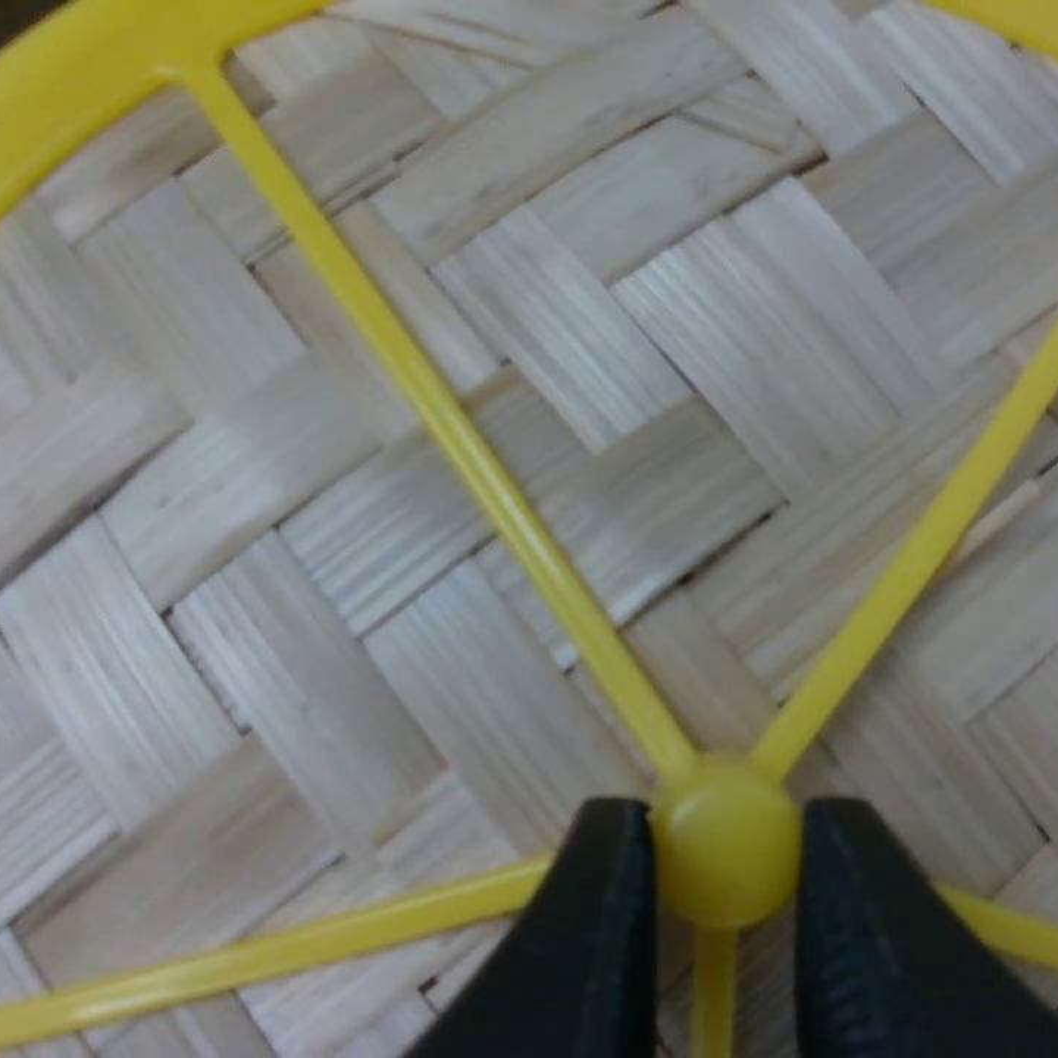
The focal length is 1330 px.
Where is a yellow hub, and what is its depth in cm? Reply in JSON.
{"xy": [726, 861], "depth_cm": 12.0}
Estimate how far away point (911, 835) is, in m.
0.13
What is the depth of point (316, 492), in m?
0.13
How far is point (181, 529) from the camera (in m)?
0.13
